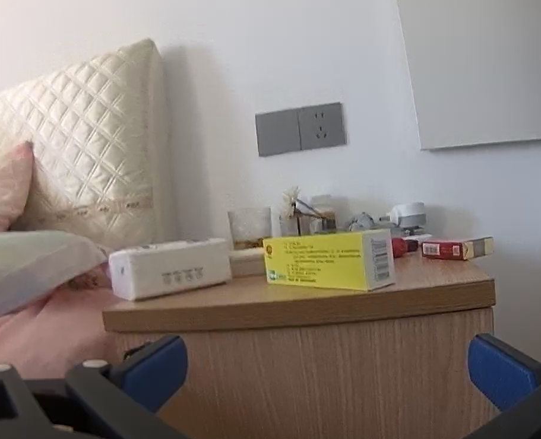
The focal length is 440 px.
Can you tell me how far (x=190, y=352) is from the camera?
1.443 ft

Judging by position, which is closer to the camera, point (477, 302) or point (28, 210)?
point (477, 302)

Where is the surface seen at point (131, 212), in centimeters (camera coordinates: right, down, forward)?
(-26.2, -1.4, 80.5)

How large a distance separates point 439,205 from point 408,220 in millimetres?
96

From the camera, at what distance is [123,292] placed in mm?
518

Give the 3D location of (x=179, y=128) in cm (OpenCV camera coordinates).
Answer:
(-19.8, -19.5, 92.6)

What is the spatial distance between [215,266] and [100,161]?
1.336 feet

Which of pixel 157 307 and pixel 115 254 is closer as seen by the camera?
pixel 157 307

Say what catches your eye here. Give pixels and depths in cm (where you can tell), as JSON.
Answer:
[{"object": "glass", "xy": [249, 226]}, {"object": "red box", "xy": [457, 248], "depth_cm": 48.9}, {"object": "yellow box", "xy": [327, 259], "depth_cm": 42.8}, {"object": "white tissue pack", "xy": [168, 269], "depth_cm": 51.8}]

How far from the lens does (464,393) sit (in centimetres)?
36.6

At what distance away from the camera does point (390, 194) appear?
0.829 metres

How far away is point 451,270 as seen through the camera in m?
0.425

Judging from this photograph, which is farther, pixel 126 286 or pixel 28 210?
pixel 28 210

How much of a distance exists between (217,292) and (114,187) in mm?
407

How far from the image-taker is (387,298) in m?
0.377

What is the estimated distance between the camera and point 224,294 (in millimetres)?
474

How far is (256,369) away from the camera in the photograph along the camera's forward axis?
0.421m

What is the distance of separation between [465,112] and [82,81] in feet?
2.550
